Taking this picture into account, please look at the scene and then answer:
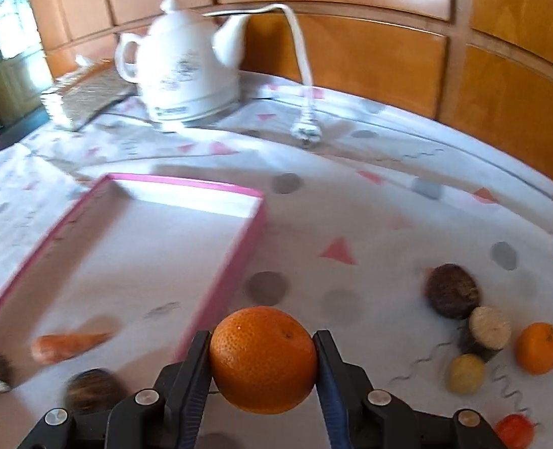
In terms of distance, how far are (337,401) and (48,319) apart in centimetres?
24.6

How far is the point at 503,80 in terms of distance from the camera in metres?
0.26

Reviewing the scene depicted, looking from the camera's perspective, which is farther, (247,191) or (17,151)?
(17,151)

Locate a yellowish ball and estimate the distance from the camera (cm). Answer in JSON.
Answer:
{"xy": [466, 374], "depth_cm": 15.0}

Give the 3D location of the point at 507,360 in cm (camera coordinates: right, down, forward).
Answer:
(17.4, 9.4, 16.8)

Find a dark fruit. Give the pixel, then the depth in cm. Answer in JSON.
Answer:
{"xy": [453, 291], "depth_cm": 19.0}

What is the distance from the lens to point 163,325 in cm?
19.7

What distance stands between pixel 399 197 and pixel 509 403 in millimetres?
198

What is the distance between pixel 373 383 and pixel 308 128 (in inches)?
10.77

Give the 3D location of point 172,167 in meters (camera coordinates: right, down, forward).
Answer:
(-0.113, -0.064, 0.328)

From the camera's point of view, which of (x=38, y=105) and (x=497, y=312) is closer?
(x=497, y=312)

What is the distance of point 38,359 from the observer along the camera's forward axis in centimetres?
16.0

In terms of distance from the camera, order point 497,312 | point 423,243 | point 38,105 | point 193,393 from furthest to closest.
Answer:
1. point 38,105
2. point 423,243
3. point 497,312
4. point 193,393

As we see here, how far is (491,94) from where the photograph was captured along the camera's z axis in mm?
284

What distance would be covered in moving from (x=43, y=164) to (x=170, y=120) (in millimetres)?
253

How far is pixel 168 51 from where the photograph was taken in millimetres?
352

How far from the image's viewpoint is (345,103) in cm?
39.7

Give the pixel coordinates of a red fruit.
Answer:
(515, 431)

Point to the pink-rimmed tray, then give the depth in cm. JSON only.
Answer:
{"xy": [249, 237], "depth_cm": 22.9}

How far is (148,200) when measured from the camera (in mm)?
297

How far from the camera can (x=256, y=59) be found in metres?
0.47
